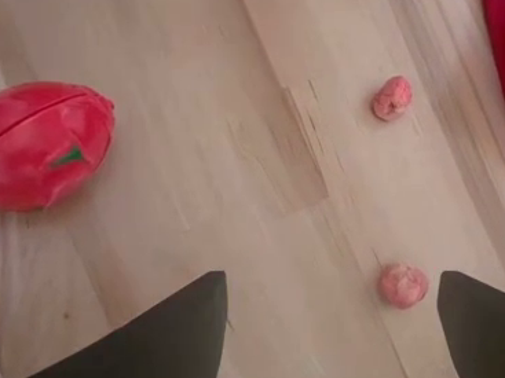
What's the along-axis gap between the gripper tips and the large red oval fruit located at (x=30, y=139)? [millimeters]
70 millimeters.

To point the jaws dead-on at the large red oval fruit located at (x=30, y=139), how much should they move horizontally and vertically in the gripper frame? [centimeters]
11 centimeters left and 2 centimeters up.

